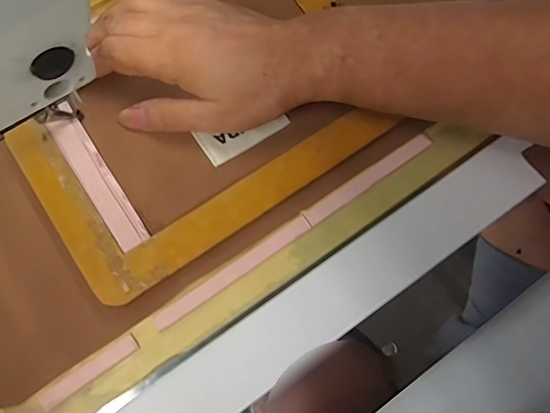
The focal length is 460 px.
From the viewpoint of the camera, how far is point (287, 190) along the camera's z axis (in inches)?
11.44

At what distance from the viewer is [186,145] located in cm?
29.5

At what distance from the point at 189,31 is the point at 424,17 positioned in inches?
5.29

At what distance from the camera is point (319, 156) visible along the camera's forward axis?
29.8 cm

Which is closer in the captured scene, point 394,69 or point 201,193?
point 394,69

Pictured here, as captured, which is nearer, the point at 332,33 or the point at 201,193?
the point at 332,33

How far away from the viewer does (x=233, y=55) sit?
26.3 centimetres

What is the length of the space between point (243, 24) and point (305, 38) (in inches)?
1.57

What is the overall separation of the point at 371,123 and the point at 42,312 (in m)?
0.230

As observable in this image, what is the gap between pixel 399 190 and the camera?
308mm

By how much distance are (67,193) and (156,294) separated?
8.2cm

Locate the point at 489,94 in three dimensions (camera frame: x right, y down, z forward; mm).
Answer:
(117, -61, 256)

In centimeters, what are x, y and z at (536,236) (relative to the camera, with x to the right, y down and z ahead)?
(19.6, 2.2, 36.3)

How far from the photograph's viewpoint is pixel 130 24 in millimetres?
271

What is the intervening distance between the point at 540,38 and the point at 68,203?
0.904 feet

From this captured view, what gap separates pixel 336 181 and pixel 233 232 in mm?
74

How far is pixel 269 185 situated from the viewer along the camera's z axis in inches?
11.43

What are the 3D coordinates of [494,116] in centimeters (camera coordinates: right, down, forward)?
(12.4, -5.1, 26.7)

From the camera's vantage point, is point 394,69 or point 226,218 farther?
point 226,218

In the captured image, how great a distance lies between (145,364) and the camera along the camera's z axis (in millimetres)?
266

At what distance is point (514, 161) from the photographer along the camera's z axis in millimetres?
322
